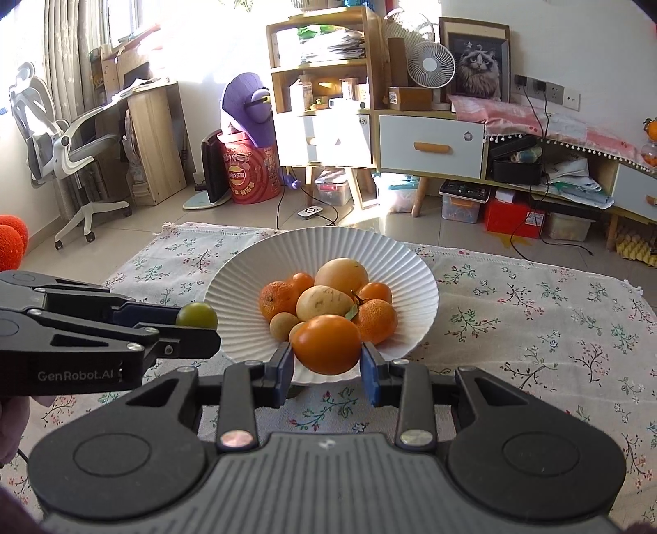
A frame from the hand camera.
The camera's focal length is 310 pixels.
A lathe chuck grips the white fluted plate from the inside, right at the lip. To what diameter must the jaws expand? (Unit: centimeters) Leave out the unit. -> 19.7
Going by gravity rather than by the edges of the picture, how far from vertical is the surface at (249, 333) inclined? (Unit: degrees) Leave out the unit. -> 62
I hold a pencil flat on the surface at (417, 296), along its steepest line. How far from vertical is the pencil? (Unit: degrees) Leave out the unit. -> 62
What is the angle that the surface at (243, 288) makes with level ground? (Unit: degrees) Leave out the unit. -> 27
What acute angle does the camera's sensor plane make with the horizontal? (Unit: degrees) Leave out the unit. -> 56
